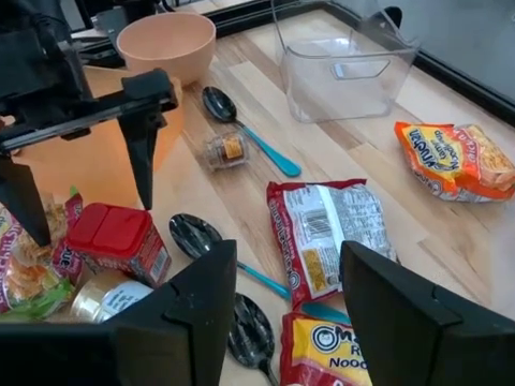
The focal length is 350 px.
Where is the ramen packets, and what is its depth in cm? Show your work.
Pixel: (326, 236)
Endpoints: (279, 245), (383, 218)
Size in the image = sqrt((383 - 279)^2 + (245 - 218)^2) = 107 px
Actual size: about 10.5 cm
Depth = focal length * actual size / size in the image = 350 * 10.5 / 107 = 34.3 cm
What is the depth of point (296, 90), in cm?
46.7
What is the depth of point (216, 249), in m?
0.097
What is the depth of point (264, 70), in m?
0.595
